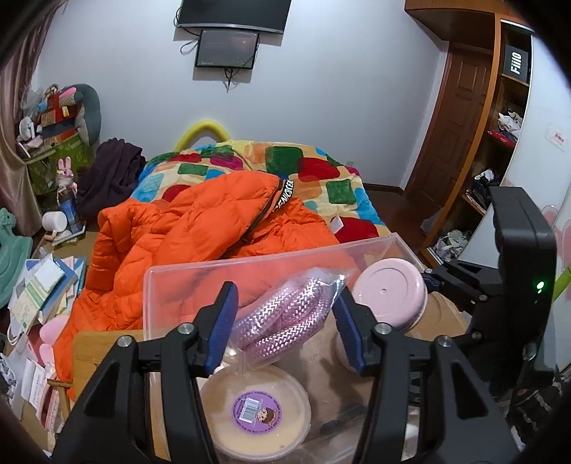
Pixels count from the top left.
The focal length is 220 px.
Not the pixel distance, the real one: how far is the spot at (149, 190) from the barcode-stickered tub at pixel (255, 410) in cm? Return JSON. Answer: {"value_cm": 69}
Which object has the greater depth, the spot at (353, 124) or the barcode-stickered tub at pixel (255, 410)? Return JSON. Answer: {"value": "spot at (353, 124)"}
If you measured from the camera, how much farther would the spot at (205, 76) be than the spot at (149, 190) in cm? Return JSON. Answer: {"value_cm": 57}
Verify: the spot at (318, 188) has smaller depth from the camera than the spot at (330, 161). Return JSON. Answer: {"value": true}
Is the spot at (386, 154) nearer the camera than the spot at (137, 137), or is it the reverse? Return JSON. Answer: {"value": "spot at (137, 137)"}
